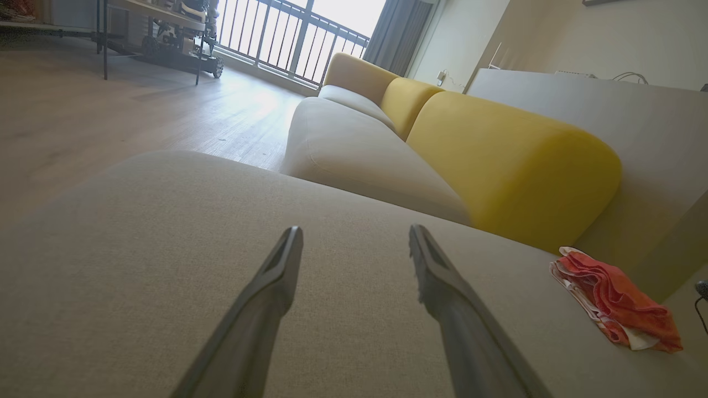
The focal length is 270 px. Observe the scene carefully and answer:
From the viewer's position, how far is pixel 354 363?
0.734 ft

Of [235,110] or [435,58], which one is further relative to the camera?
[435,58]

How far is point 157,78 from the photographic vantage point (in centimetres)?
196.0

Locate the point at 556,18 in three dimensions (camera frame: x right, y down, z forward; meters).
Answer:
(1.263, -1.204, 1.607)

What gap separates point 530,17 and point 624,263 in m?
1.772

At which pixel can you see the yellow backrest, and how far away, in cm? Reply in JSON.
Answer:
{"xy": [514, 166], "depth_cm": 81.3}

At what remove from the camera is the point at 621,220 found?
2.484ft

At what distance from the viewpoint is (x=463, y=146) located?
1111 mm

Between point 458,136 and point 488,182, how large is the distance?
0.368 meters

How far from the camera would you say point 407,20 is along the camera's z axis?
11.025 ft

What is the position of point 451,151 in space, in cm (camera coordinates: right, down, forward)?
(42.8, -26.3, 119.0)

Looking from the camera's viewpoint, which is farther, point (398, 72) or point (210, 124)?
point (398, 72)

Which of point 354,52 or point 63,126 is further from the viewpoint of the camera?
point 354,52

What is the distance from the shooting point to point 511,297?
387mm

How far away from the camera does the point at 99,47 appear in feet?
6.484

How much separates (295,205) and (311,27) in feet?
13.120

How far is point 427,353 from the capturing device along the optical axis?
0.840ft

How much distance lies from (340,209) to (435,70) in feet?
8.798
